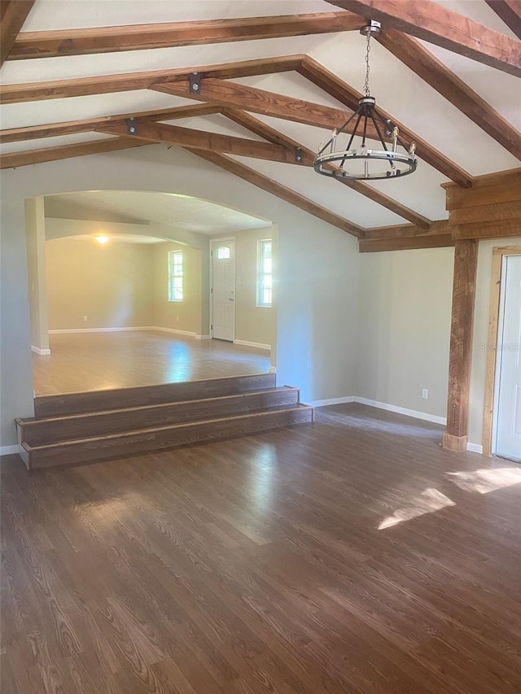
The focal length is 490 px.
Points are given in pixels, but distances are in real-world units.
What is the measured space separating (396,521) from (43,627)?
229 cm

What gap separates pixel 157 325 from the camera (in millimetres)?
12219

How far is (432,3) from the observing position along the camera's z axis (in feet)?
7.12

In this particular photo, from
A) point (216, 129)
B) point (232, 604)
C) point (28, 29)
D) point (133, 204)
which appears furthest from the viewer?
point (133, 204)

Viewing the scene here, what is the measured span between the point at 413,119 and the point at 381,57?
736 mm

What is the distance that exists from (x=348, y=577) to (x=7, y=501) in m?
2.59

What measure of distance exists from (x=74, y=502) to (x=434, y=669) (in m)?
2.69

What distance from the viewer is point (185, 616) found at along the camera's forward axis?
96.3 inches

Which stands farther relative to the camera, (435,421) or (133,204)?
(133,204)

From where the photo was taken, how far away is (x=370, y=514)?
140 inches

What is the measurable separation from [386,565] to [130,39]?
3131 millimetres

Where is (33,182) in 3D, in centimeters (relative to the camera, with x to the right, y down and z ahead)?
(-213, -154, 457)

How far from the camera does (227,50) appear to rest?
2.96 meters

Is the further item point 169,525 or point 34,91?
point 169,525

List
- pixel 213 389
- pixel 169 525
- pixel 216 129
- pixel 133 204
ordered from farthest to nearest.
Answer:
pixel 133 204
pixel 213 389
pixel 216 129
pixel 169 525

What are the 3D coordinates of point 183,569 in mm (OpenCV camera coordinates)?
(-450, 1305, 2848)

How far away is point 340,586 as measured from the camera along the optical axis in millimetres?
2707

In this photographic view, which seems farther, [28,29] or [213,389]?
[213,389]

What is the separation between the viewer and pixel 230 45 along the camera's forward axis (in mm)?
2891

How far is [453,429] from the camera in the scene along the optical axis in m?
5.05

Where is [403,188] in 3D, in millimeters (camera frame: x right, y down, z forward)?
(1488, -1654, 5070)

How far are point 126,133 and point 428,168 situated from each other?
2.77 metres

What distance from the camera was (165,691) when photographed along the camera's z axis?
199 cm
